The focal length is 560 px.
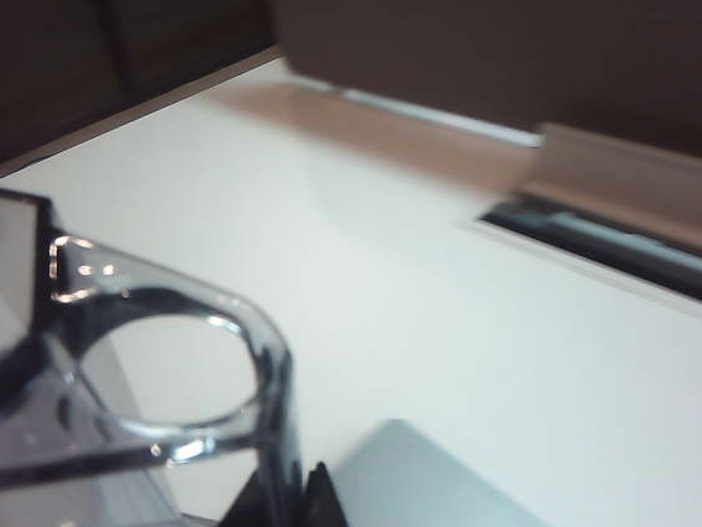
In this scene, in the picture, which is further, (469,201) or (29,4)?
(29,4)

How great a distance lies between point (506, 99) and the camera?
0.581m

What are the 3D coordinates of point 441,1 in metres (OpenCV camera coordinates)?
(0.091, -0.262, 0.569)

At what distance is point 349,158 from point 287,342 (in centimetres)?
28.2

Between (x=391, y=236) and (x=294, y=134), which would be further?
(x=294, y=134)

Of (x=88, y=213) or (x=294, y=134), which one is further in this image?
(x=294, y=134)

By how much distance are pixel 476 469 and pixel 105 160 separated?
584 millimetres

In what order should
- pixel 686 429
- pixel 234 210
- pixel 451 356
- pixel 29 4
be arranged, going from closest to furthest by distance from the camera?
1. pixel 686 429
2. pixel 451 356
3. pixel 234 210
4. pixel 29 4

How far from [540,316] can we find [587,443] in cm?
10.6

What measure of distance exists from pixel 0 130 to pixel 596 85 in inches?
80.07

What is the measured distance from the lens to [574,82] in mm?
519

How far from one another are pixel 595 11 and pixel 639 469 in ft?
1.182

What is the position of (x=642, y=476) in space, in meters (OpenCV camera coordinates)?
(0.159, 0.117, 0.310)

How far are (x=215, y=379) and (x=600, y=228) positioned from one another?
0.341 metres

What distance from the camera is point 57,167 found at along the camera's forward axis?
2.281ft

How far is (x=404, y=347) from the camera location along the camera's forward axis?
0.402m

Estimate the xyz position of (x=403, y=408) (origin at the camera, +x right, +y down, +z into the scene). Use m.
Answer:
(0.034, 0.093, 0.361)

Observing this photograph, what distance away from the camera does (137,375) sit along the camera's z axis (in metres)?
0.409

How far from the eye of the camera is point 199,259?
51.4 cm

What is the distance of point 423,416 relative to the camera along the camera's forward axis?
0.355 m

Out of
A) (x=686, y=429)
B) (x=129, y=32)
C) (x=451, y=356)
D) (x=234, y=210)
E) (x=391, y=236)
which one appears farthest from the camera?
(x=129, y=32)

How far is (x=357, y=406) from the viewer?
0.366 m

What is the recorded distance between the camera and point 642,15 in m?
0.447
